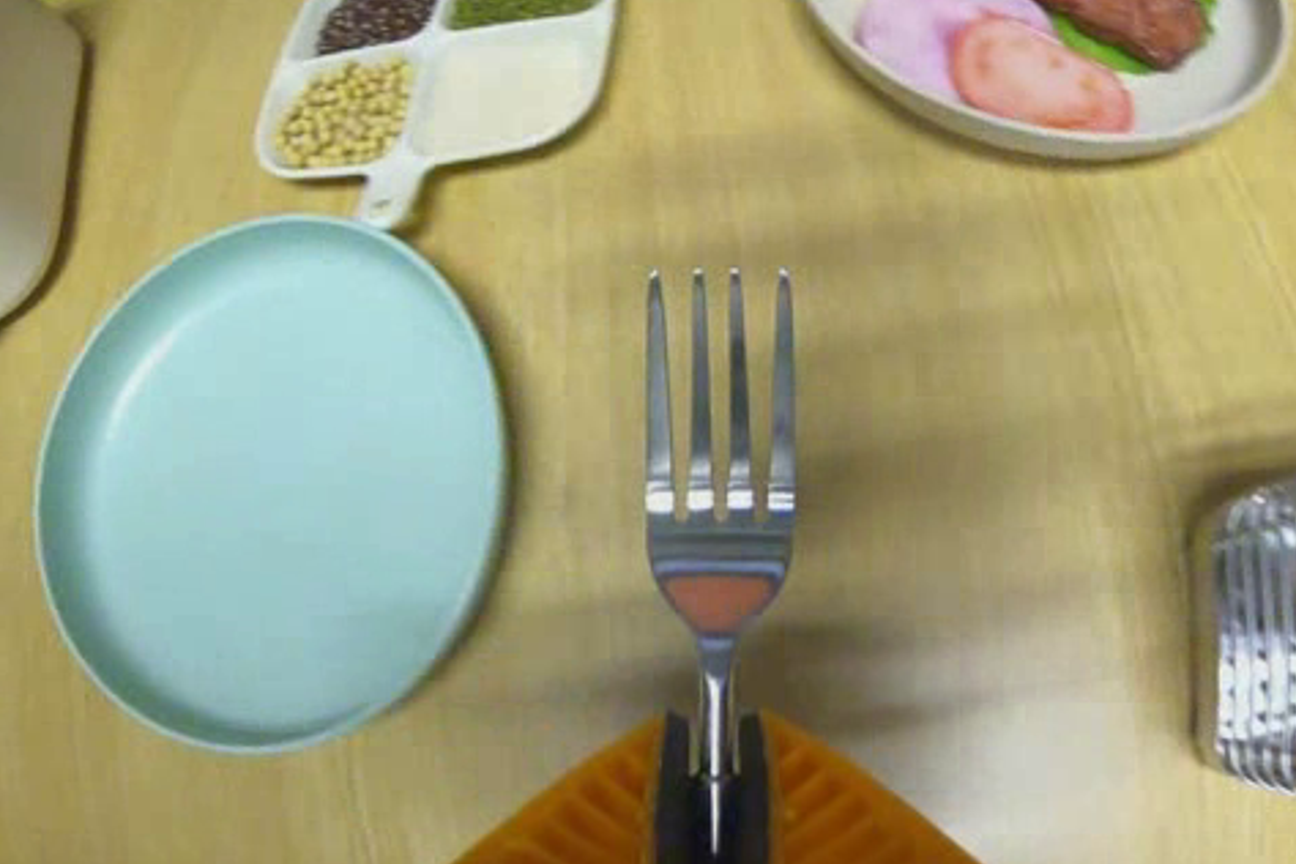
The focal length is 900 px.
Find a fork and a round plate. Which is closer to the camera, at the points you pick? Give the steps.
Fork: pixel (714, 594), depth ≈ 14.0 cm
Round plate: pixel (266, 518), depth ≈ 29.0 cm
Compare the depths: 14.0 < 29.0
Closer to the camera: fork
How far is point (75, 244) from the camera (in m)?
0.372
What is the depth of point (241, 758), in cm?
26.2
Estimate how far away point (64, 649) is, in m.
0.286
